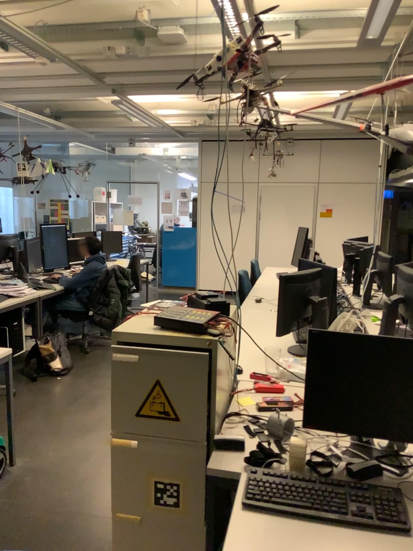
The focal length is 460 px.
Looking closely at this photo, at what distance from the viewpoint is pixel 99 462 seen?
2789 mm

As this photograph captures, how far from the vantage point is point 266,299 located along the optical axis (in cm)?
258

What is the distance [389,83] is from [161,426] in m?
1.60

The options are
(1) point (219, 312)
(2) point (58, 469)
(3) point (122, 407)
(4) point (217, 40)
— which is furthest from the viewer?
(4) point (217, 40)

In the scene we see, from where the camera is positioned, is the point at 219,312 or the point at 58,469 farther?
the point at 58,469

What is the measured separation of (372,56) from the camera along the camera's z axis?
3604 millimetres

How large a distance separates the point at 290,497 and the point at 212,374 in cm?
53

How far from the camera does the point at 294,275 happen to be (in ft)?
8.79

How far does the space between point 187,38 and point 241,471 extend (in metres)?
3.43

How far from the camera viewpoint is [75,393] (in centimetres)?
383

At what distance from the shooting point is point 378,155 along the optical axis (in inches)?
132

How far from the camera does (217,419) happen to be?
1.81 metres

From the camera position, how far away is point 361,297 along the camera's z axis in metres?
4.09

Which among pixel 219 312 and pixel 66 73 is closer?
pixel 219 312

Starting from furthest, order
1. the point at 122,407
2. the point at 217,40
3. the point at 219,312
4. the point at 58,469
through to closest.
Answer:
the point at 217,40 > the point at 58,469 > the point at 219,312 > the point at 122,407

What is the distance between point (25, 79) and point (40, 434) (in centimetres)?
329

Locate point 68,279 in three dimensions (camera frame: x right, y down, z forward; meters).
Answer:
(-1.46, 0.11, 4.87)

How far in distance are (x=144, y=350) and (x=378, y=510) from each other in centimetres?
89

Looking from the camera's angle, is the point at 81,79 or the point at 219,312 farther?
the point at 81,79

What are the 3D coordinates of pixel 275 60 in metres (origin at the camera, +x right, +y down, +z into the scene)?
(0.56, -1.68, 3.66)

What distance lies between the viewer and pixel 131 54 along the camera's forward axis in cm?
393

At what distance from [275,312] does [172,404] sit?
111 centimetres

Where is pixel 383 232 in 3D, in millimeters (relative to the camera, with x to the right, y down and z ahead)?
(1460, -304, 3756)
